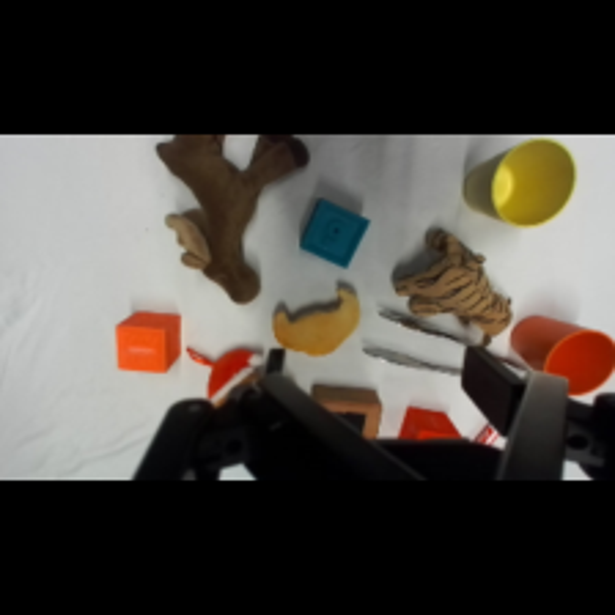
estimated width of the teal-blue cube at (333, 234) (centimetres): 5.5
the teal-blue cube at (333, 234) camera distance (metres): 0.351
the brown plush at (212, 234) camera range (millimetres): 348
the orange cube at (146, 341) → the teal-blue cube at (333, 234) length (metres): 0.241
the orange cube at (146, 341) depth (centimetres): 37.7
